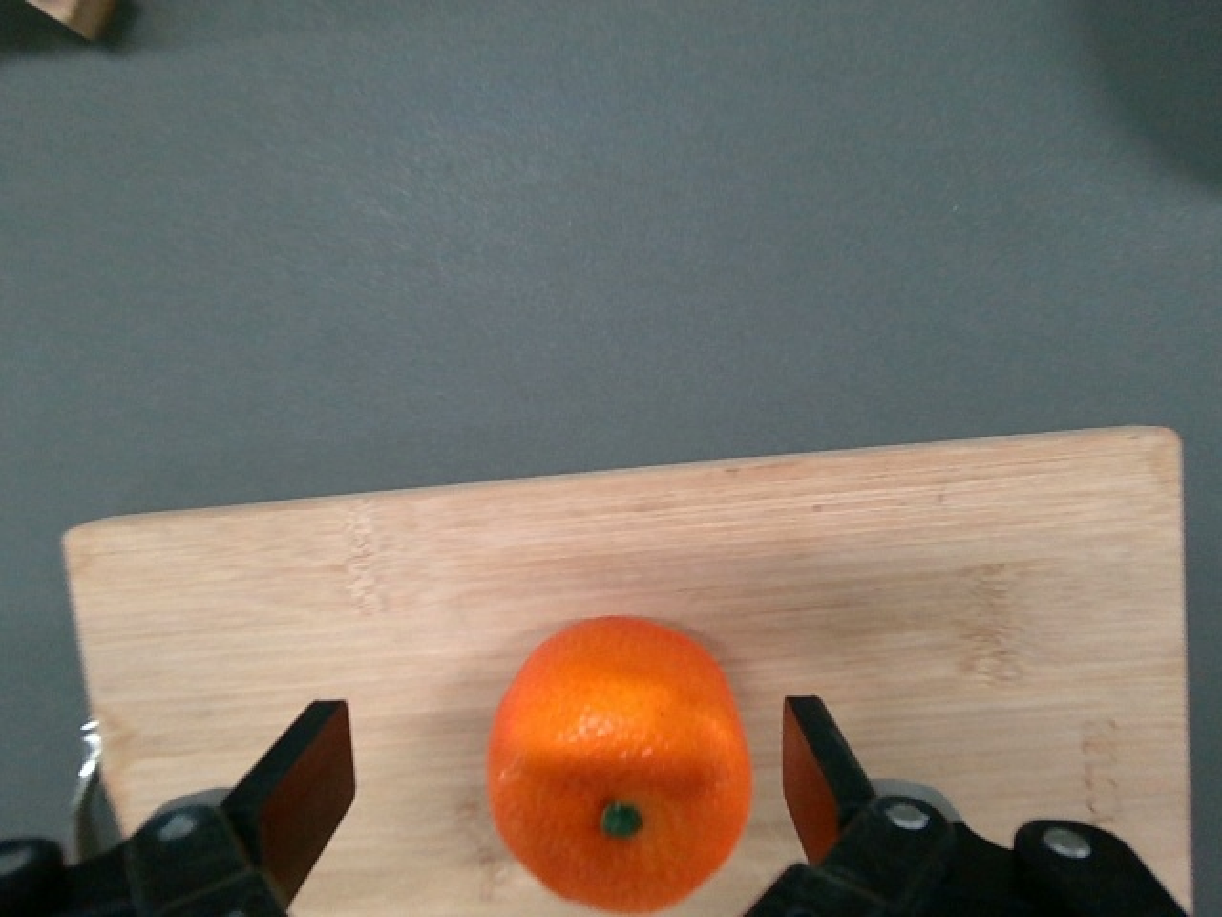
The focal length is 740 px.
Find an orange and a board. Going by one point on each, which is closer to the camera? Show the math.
Orange: at (617, 746), depth ≈ 16.9 cm
Board: at (974, 597), depth ≈ 21.5 cm
Comparison: 16.9 < 21.5
Closer: orange
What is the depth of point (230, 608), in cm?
22.3
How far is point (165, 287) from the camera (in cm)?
22.9
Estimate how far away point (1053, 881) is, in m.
0.09
